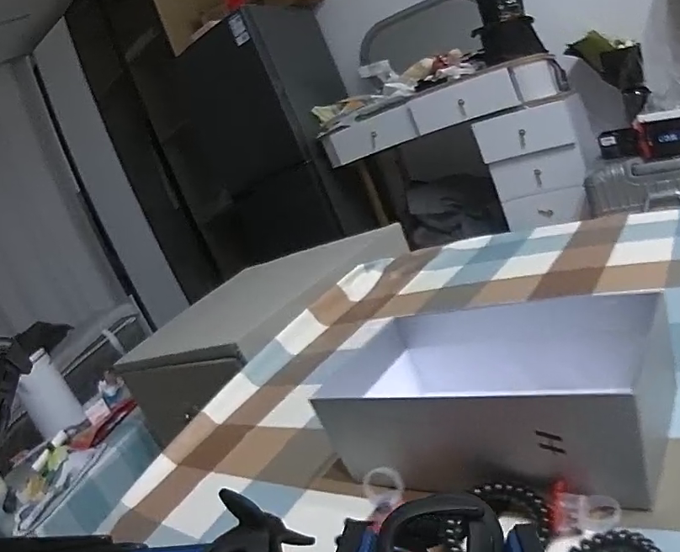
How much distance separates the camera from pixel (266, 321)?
60.1 centimetres.
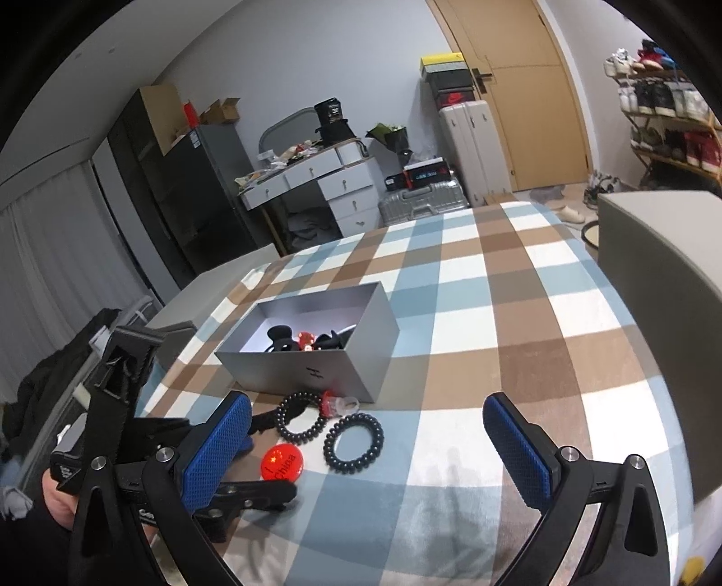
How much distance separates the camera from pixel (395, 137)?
158.4 centimetres.
